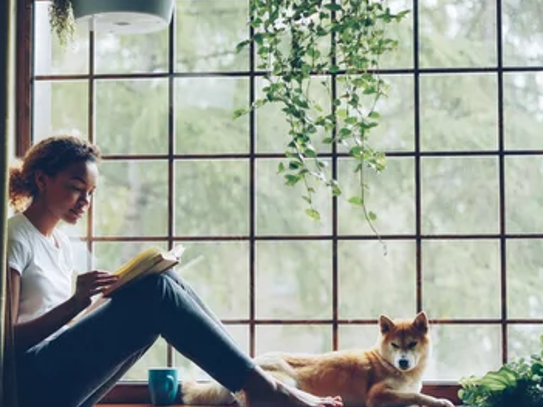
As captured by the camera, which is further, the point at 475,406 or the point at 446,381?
the point at 446,381

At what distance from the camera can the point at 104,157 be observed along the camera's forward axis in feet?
10.7

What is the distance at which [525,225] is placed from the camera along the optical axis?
314cm

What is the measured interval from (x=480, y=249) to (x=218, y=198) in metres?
0.80

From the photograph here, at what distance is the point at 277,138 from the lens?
322 centimetres

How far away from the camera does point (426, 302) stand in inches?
124

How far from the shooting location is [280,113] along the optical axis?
10.6 feet

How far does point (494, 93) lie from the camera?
318cm

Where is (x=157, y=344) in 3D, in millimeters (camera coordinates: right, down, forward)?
(-349, 429, 3223)

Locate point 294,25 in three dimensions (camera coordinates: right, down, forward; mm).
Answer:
(66, -509, 3037)

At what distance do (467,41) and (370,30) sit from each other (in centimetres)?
31

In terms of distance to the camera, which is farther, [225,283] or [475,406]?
[225,283]

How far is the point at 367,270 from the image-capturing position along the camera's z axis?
317cm

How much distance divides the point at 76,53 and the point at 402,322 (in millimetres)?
1301

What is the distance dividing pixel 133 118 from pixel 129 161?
13 centimetres

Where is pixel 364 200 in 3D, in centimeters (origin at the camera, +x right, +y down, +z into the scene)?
(28, -1, 315)

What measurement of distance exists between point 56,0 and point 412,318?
140 cm

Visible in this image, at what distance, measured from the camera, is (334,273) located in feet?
10.4

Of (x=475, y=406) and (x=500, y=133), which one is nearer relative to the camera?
(x=475, y=406)

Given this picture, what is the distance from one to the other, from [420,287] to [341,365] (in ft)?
1.22

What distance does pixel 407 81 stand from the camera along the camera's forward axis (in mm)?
3196
